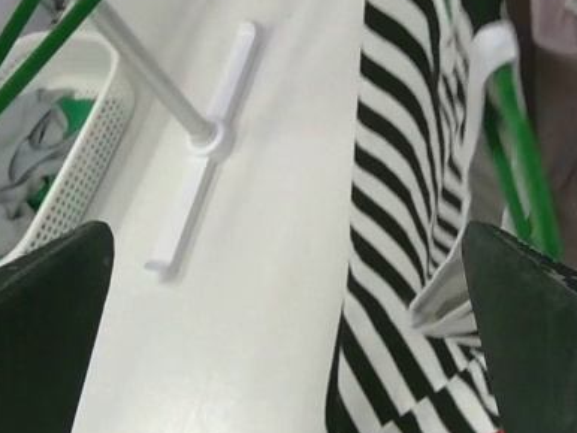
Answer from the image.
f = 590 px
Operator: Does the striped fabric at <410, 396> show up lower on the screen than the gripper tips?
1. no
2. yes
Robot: 2
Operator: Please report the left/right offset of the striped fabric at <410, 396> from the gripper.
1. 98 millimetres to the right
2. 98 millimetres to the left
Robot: 1
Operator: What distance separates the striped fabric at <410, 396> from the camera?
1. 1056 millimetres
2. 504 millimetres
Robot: 2
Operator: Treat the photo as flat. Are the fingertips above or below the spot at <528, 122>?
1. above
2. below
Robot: 2
